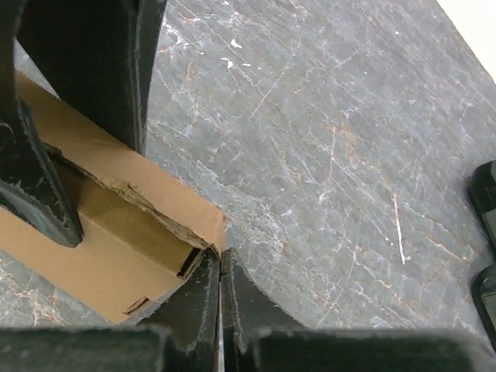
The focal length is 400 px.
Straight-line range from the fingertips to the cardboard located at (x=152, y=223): 30 mm.
